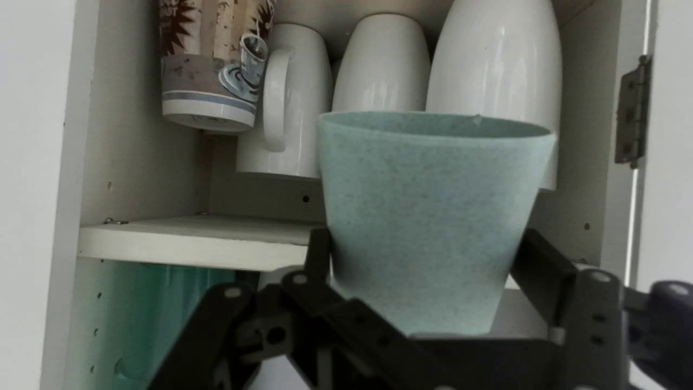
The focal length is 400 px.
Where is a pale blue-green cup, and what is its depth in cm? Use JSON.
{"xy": [431, 175], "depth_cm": 11.7}
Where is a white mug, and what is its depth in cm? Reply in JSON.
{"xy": [278, 147], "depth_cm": 35.0}
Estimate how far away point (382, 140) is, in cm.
11.8
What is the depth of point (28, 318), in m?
0.20
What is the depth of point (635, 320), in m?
0.11
